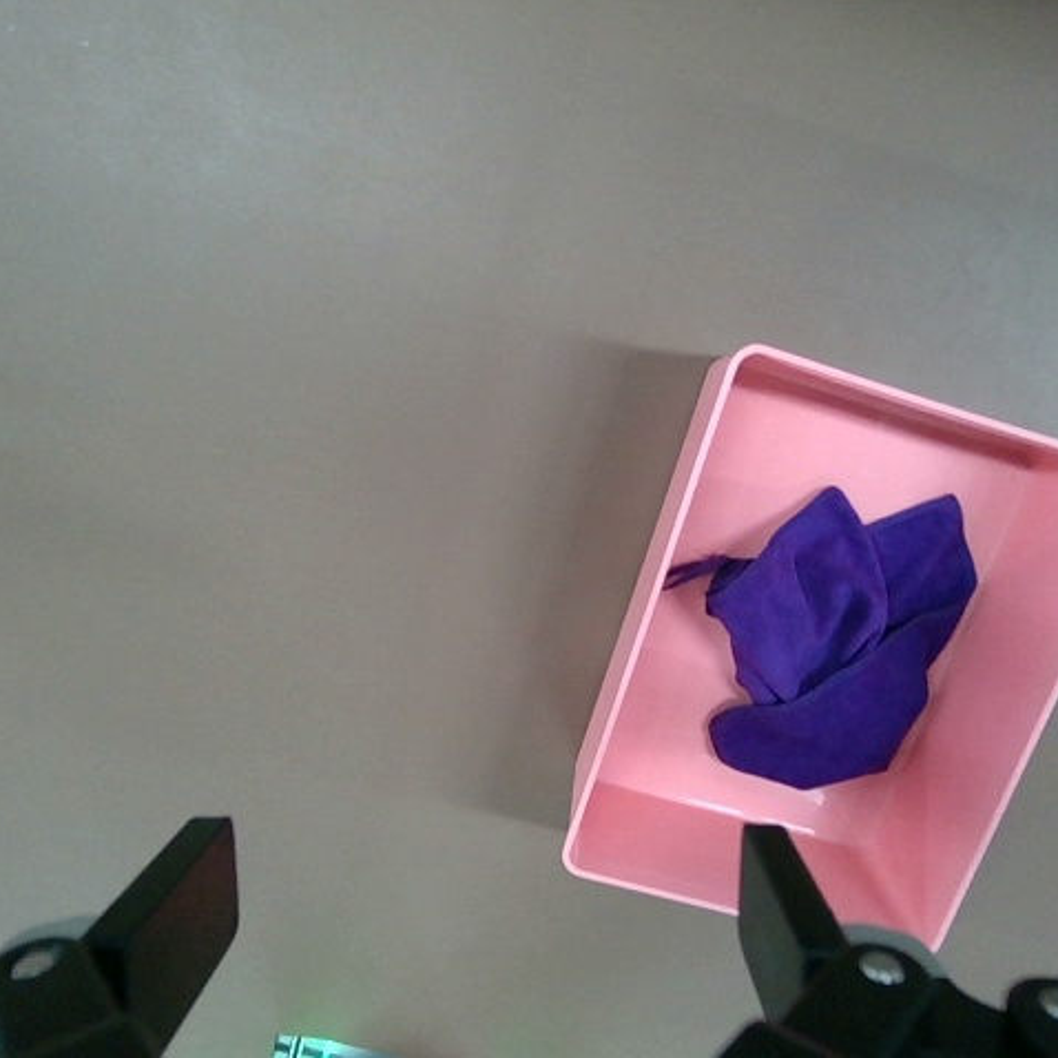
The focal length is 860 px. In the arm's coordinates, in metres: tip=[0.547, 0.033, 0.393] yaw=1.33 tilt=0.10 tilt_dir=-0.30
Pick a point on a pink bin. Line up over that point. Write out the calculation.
Pink bin: pixel (786, 426)
Spot straight below the gripper: (534, 492)
Gap right in the picture ≈ 0.161 m
Gap up in the picture ≈ 0.041 m
Picture right, in the arm's axes = (cos(yaw), sin(yaw)) = (cos(1.33), sin(1.33)) = (0.238, 0.971)
Picture up, in the arm's axes = (-sin(yaw), cos(yaw)) = (-0.971, 0.238)
Move = gap right × picture right + gap up × picture up = 0.161 × (0.238, 0.971) + 0.041 × (-0.971, 0.238) = (-0.001, 0.166) m
New position = tip + move = (0.547, 0.033) + (-0.001, 0.166) = (0.546, 0.199) m
Length of the move = √((-0.001)² + 0.166²) = 0.166 m
Lined up already (within 0.02 m)? 0.166 ≥ 0.02, so no
